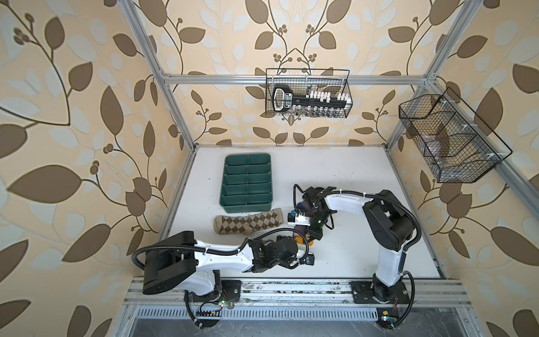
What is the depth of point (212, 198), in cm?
100.8
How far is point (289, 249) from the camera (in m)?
0.607
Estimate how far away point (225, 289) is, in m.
0.749
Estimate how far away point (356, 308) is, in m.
0.728
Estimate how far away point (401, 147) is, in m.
1.161
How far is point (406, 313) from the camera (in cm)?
69.3
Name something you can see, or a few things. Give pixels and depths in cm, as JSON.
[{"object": "green plastic divided tray", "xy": [246, 186], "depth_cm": 97.0}, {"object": "black white tool in basket", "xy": [284, 99], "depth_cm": 85.1}, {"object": "aluminium base rail", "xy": [230, 299], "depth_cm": 73.2}]
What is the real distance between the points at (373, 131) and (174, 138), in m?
1.097
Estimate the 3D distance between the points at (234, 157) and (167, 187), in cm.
35.4
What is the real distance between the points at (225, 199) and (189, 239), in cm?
47.9
